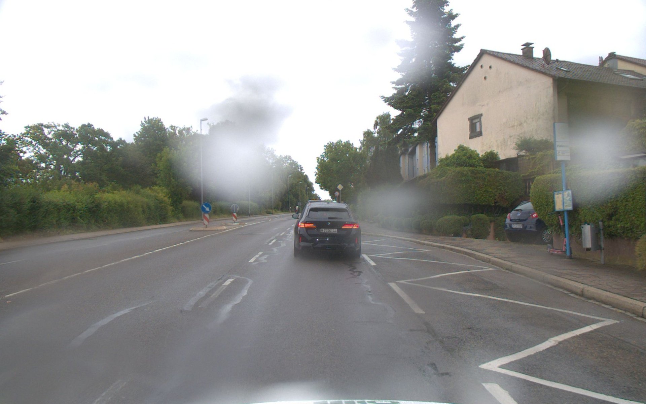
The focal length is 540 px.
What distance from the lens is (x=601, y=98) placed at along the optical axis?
2756 centimetres

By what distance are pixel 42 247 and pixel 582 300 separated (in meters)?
20.5

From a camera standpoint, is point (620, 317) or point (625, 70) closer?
point (620, 317)

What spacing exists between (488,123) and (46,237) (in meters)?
23.8

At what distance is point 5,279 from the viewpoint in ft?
36.4

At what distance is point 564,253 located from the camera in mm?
14481

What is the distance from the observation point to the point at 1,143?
84.4ft

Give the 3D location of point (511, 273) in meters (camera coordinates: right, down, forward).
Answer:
(4.09, 1.59, 12.15)

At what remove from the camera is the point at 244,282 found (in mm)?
10210

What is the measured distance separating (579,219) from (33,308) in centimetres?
1208

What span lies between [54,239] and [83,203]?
22.6ft

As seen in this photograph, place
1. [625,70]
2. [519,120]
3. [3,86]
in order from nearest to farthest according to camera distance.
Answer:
[3,86] < [519,120] < [625,70]

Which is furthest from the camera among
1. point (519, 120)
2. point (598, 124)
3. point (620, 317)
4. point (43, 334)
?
point (519, 120)

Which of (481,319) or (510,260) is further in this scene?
(510,260)

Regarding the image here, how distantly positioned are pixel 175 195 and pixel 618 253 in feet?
153

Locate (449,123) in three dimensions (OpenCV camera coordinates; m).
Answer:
(7.50, -4.45, 33.56)

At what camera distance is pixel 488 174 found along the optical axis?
2447 cm

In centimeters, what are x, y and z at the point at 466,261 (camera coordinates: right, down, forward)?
(364, 157, 1432)

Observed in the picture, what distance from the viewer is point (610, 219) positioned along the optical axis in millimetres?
12227

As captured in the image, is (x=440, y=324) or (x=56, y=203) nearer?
(x=440, y=324)

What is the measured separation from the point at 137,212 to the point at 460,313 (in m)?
36.6

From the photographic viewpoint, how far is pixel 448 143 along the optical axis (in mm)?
33640

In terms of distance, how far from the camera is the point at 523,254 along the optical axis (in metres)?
14.6
